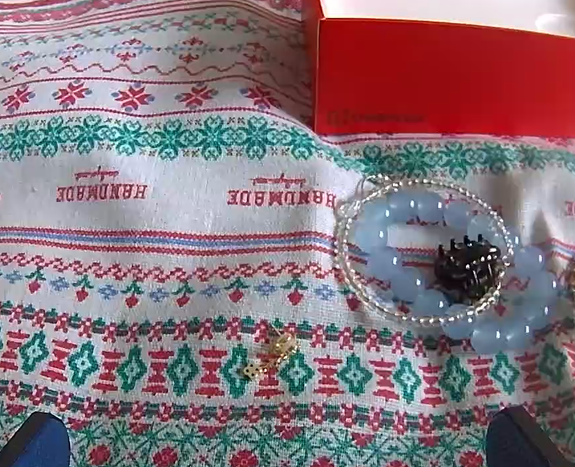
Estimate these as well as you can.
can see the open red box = Yes
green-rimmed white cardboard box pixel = No green-rimmed white cardboard box in this image
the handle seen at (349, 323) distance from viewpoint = Not in view
